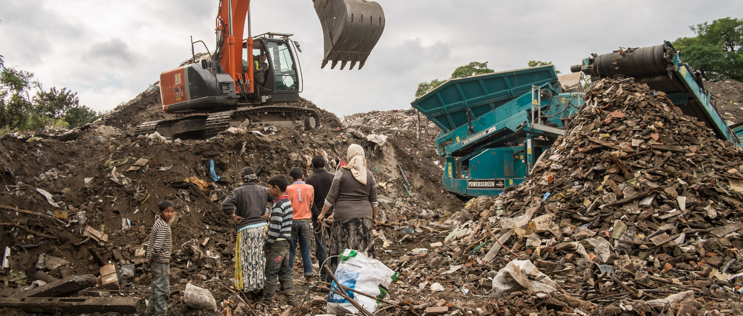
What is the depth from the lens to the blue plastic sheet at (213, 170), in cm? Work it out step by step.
Edges: (208, 160), (218, 180)
True span across the view ≈ 34.2 cm
Apparent span = √((218 − 208)² + (180 − 160)²) = 22 px
Focal length ≈ 470 px
Depth = focal length × true span ÷ apparent span = 470 × 34.2 ÷ 22 = 730.6 cm
